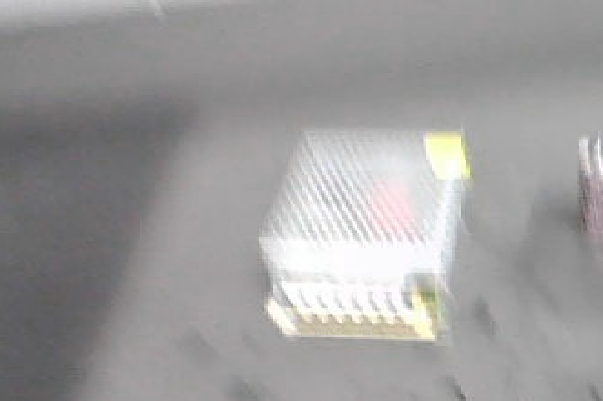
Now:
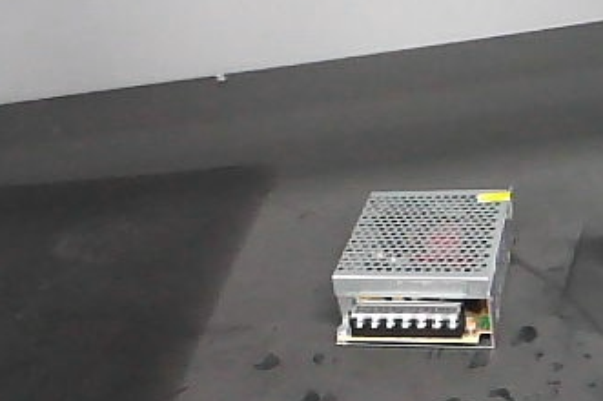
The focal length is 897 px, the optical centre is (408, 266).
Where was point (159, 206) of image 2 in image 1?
[77, 151]
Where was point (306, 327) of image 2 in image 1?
[237, 301]
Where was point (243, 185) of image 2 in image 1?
[172, 126]
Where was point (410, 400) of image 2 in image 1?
[349, 392]
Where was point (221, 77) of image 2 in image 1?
out of view
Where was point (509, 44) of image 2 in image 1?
out of view
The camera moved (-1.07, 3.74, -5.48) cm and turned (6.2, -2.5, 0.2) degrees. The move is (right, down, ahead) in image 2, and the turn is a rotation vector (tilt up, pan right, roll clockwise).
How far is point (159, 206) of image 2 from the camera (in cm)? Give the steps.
Match in image 1: (77, 151)
Lens distortion: small
With the camera's turn undone = (77, 151) rotated by (-6.2, 2.5, -0.2) degrees = (123, 251)
Shift in y = 251 − 206 = 45 px
Pixels from centre = 251 − 266 = -15 px
Depth = (focal length × move down − pixels from centre × move ahead) / shift = (897 × 3.74 − (-15) × (-5.48)) / 45 = (3354.78 − 82.2) / 45 = 3272.58 / 45 = 72.7 cm
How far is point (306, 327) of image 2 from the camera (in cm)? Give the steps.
Match in image 1: (237, 301)
Lens distortion: small
With the camera's turn undone = (237, 301) rotated by (-6.2, 2.5, -0.2) degrees = (276, 399)
Shift in y = 399 − 327 = 72 px
Pixels from centre = 399 − 266 = 133 px
Depth = (focal length × move down − pixels from centre × move ahead) / shift = (897 × 3.74 − 133 × (-5.48)) / 72 = (3354.78 − (-728.84)) / 72 = 4083.62 / 72 = 56.7 cm
